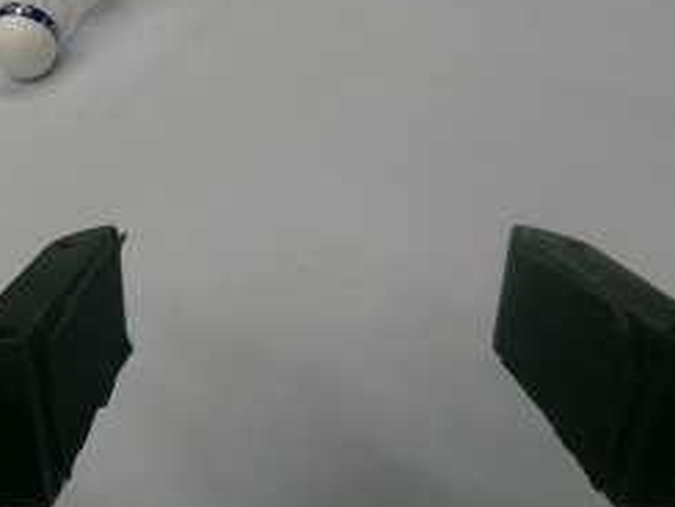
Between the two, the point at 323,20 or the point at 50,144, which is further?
the point at 323,20

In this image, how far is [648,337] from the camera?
0.074m

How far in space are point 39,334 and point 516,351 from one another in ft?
0.234

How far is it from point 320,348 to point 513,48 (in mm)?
146

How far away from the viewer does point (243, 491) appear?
4.92 inches

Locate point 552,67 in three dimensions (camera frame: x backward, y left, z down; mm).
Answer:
(-221, -75, -66)

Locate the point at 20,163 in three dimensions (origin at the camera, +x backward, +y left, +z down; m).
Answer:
(-0.199, 0.112, -0.032)

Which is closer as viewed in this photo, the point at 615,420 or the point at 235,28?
the point at 615,420

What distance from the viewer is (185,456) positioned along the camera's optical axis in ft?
0.426

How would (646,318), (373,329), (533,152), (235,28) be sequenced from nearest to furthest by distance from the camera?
(646,318)
(373,329)
(533,152)
(235,28)

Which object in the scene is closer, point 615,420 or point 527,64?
point 615,420

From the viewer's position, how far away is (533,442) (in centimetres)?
13.2

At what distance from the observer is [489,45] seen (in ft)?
0.764

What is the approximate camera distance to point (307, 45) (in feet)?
0.784

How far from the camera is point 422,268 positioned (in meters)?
0.163

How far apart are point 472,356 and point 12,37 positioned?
0.668 feet

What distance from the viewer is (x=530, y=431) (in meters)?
0.134

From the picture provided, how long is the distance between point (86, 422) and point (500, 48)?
205mm

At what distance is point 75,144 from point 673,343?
0.193 metres

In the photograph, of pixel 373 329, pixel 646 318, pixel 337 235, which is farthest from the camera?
pixel 337 235

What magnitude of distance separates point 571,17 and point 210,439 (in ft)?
0.685

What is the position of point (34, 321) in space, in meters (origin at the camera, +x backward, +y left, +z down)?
(-0.065, 0.034, 0.008)

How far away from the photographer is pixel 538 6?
24.9 centimetres
